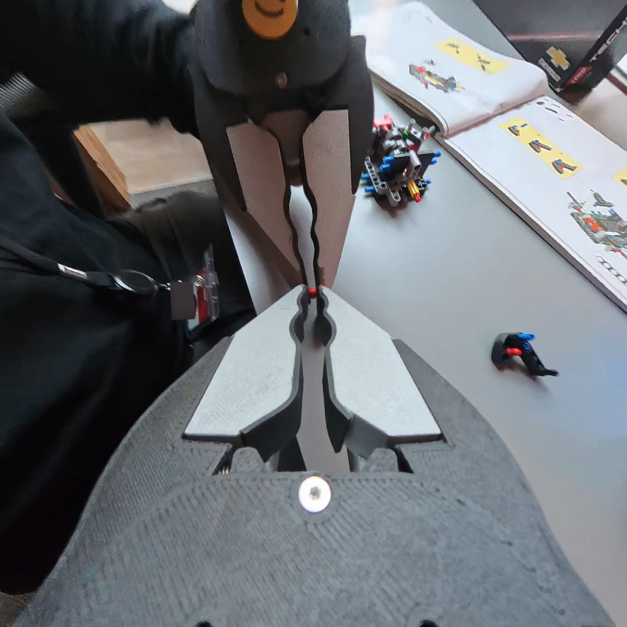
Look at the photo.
Straight-line distance, the open instruction booklet at [542, 190] to the half-built lego model at [400, 163]: 17 cm.
From the viewpoint, the spot at [65, 144] is farther than the spot at [170, 531] by approximately 29 cm.
The segment joining the tabletop at [458, 305] and the spot at [65, 144] has a length of 49 cm.
Out of the open instruction booklet at [542, 190] and the tabletop at [458, 305], closest to the camera is the tabletop.
The vector from the spot at [170, 531] to the spot at [562, 271] has a length of 34 cm.
